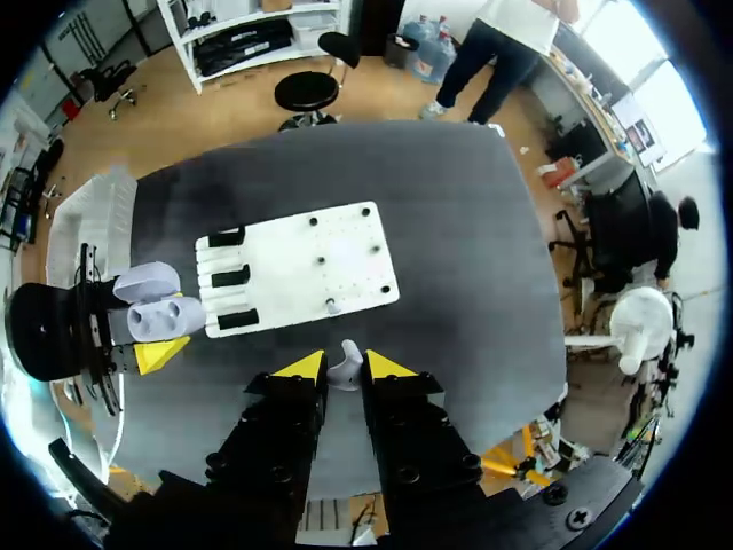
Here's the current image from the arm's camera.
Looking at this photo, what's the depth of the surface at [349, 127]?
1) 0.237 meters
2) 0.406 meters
2
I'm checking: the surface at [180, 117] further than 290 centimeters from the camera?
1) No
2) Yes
1
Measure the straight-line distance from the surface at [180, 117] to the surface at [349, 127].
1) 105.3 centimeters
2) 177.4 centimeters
2
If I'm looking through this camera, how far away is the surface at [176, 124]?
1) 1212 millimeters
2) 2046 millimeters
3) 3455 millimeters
1
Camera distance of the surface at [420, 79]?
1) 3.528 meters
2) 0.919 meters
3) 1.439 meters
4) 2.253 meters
3
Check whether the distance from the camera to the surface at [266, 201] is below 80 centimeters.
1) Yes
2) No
1
